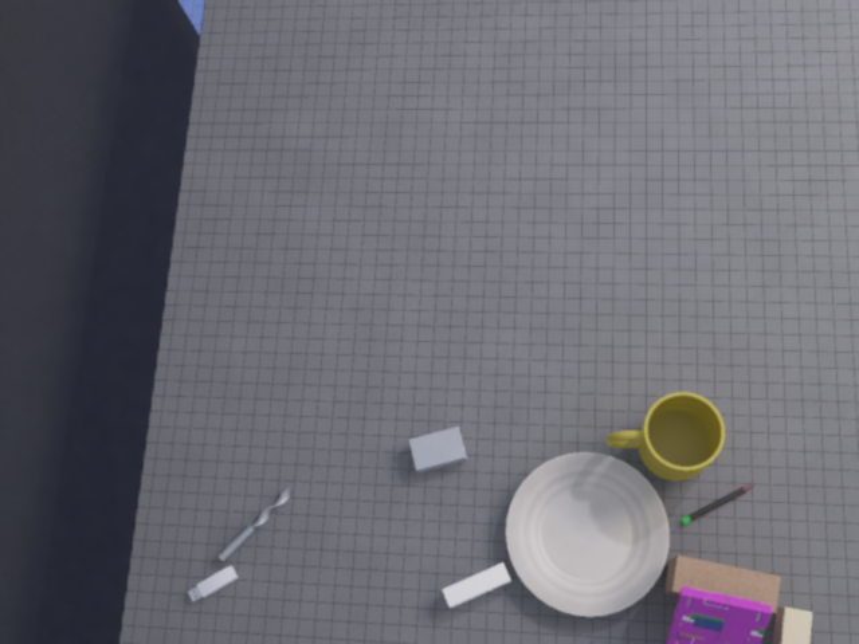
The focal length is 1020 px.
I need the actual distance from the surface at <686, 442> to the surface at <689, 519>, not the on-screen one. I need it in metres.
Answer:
around 0.081 metres
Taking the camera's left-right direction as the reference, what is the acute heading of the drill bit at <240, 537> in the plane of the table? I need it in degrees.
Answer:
around 44°
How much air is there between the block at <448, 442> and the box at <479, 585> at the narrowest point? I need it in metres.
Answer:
around 0.115 metres
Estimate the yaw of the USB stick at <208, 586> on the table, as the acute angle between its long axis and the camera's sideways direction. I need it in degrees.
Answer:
around 29°
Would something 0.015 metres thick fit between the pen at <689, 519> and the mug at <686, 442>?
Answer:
yep
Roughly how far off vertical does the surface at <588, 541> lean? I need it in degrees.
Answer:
around 90°
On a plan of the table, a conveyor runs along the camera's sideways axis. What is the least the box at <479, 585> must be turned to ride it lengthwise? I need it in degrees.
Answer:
around 23°
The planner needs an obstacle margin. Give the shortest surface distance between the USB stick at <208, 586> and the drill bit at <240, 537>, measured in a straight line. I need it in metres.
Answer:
around 0.007 metres
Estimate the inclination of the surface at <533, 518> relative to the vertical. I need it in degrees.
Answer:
around 65°
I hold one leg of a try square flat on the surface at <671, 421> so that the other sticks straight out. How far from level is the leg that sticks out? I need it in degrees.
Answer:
around 90°
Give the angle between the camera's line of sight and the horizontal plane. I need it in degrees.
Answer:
around 73°
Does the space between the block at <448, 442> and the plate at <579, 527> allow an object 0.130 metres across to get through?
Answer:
nope
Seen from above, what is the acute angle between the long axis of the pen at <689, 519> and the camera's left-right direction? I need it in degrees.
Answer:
around 27°
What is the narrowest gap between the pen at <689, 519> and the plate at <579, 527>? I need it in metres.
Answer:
around 0.021 metres
